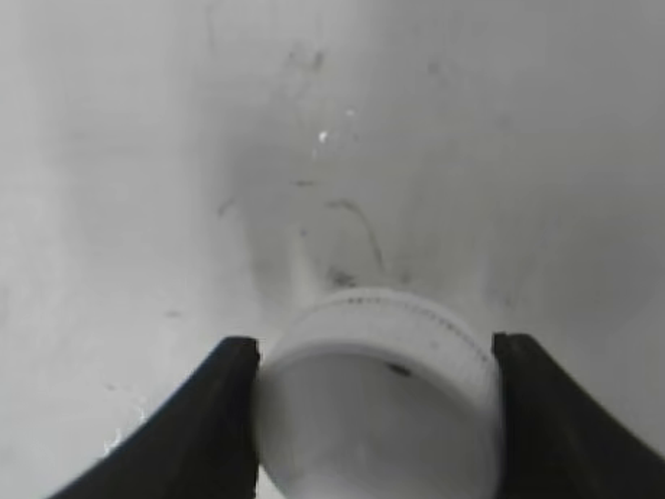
**please estimate depth for the point at (77, 198)
Report lengths in cm.**
13.6 cm

**How far from the point at (422, 236) is the point at (651, 161)? Report lengths in cm.**
4.1 cm

**Measure the straight-line distance from the point at (77, 198) to the point at (385, 304). Report lengths in cm.**
6.6 cm

**Please report the distance between the lens and the point at (327, 240). Report lengths in cm.**
13.0 cm

**Compute the depth of the point at (651, 161) in camera coordinates. Report lengths in cm.**
11.7 cm

**How far back from the lens is the point at (385, 304)? Report lengths in cm.**
10.3 cm

**Is the point at (422, 236) further away from the camera than the point at (463, 373)?**
yes

**how far between the point at (463, 373) and the point at (327, 240)
Report lengths in cm.**
4.3 cm

